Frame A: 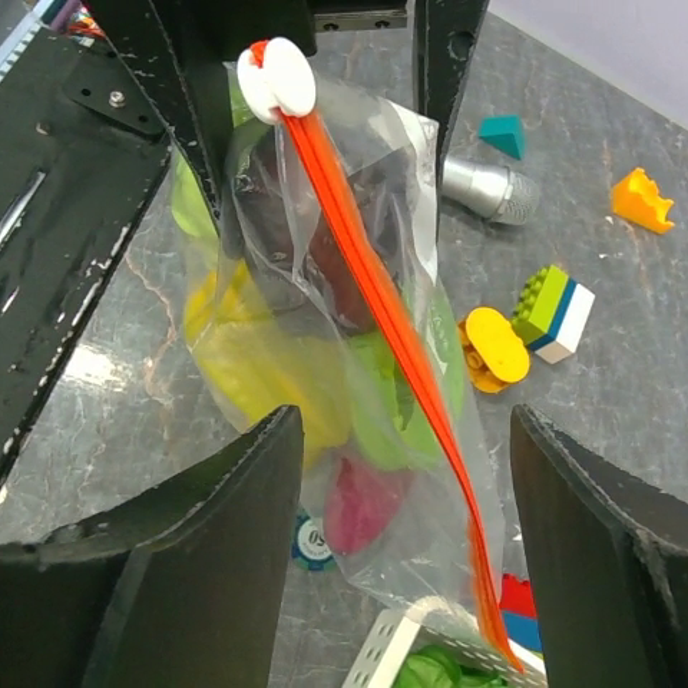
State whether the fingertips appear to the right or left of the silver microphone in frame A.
left
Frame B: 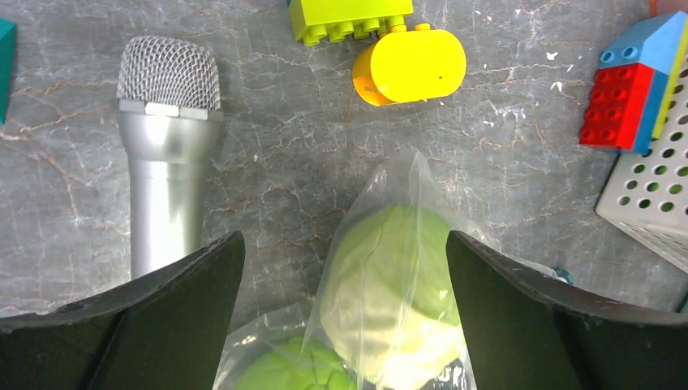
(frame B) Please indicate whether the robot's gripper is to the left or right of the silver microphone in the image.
right
